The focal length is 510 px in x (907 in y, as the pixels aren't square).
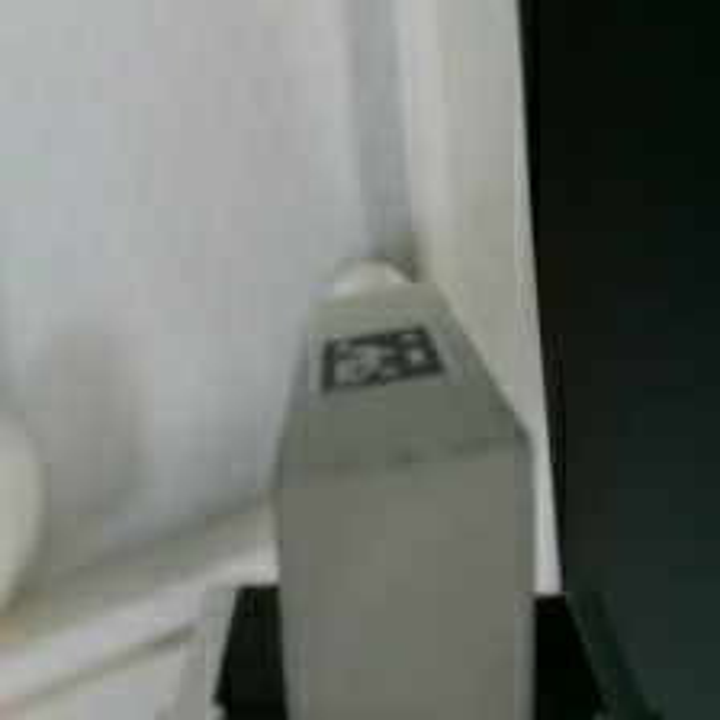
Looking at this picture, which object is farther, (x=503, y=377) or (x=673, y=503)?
(x=673, y=503)

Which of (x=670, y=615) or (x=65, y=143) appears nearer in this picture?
(x=65, y=143)

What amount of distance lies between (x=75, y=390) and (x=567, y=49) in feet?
0.533

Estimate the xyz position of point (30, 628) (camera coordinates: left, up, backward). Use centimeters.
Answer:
(9.1, -4.2, -13.8)

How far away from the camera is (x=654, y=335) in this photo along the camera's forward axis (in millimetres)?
172

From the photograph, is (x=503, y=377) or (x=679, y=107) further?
(x=679, y=107)

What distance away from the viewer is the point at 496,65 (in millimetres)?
133

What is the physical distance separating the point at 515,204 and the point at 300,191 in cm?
6.3

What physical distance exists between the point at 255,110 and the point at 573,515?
0.418ft

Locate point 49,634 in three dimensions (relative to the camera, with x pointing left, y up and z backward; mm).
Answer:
(82, -41, -132)

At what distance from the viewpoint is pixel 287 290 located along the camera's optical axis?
6.15 inches

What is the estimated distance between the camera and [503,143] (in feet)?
0.440

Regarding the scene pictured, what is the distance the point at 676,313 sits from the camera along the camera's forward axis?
17.2 cm

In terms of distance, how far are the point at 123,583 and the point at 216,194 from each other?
68 mm

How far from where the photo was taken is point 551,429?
6.67 inches

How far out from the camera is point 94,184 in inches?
5.85

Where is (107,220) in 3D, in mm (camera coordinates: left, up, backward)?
(76, 22, -150)

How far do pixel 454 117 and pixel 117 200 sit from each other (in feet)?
0.321

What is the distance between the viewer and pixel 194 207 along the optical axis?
0.152 meters

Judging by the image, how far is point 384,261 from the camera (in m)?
0.158

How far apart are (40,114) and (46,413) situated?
4.9 centimetres
